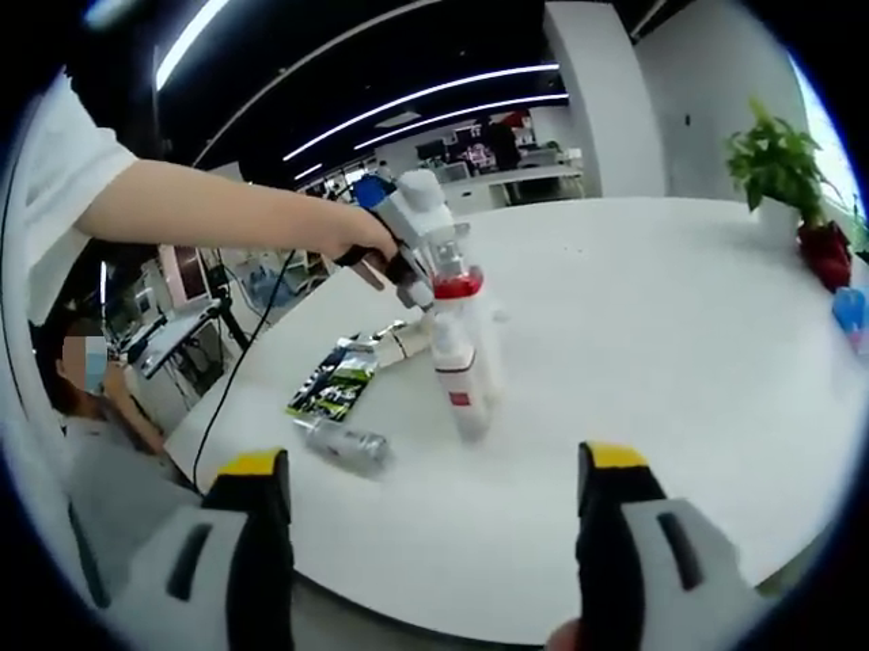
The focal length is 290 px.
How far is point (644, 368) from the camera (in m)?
0.232
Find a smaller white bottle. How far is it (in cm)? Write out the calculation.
Location: (454, 353)
Opposite edges: (440, 381), (479, 370)
Span in pixels = √((479 - 440)² + (381 - 370)²) = 41 px
True span ≈ 3.0 cm
Distance = focal length · true span / span in pixels = 290 · 3.0 / 41 = 21.2 cm
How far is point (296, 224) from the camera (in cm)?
23.8
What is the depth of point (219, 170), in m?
3.232
